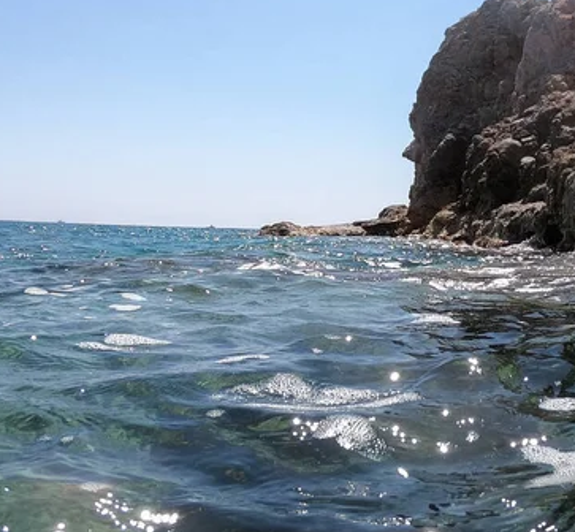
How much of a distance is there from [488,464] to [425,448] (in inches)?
12.7

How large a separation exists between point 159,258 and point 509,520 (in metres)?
14.5

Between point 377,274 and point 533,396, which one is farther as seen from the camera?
point 377,274

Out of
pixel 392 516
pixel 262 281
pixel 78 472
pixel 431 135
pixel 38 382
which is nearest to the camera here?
pixel 392 516

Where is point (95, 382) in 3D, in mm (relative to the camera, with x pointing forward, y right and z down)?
(4432, -1113, 680)

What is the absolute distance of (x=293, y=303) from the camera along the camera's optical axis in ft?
27.8

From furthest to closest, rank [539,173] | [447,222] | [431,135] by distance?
[431,135]
[447,222]
[539,173]

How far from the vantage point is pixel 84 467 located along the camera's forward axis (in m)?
3.00

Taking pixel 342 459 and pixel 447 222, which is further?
pixel 447 222

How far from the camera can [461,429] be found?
335 centimetres

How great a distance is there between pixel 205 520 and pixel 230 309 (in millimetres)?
5527

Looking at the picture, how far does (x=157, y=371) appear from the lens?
15.5 ft

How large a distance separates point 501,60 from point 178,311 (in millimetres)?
39576

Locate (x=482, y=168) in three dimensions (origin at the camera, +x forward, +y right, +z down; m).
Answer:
(34.55, 8.87, -4.41)

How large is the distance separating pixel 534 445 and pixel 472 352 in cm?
196

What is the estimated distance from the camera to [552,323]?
19.8ft

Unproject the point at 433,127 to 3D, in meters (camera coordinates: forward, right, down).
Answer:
(44.45, 8.48, -8.01)

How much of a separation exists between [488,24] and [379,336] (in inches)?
1667

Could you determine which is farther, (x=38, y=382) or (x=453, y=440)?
(x=38, y=382)

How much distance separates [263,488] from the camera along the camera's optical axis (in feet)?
9.01

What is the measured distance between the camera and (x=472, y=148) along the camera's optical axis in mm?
37038

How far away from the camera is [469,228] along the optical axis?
33323 millimetres

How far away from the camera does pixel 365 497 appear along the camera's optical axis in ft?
8.59
